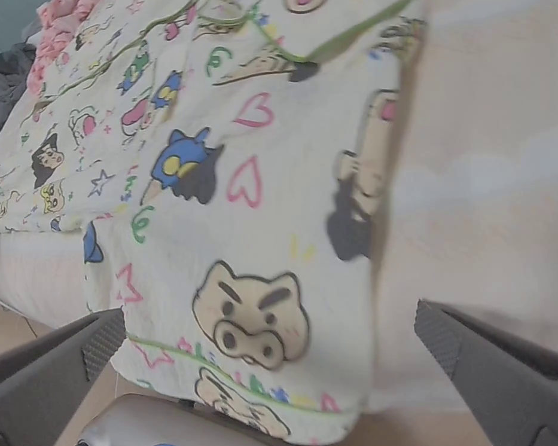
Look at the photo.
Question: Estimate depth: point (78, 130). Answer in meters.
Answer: Approx. 0.266 m

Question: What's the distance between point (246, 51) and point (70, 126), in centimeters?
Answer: Approx. 23.9 cm

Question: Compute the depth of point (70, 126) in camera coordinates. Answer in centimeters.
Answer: Approx. 27.7 cm

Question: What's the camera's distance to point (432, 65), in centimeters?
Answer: Approx. 10.8 cm

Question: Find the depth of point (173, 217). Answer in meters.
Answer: Approx. 0.146 m

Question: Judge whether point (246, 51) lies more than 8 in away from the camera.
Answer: No

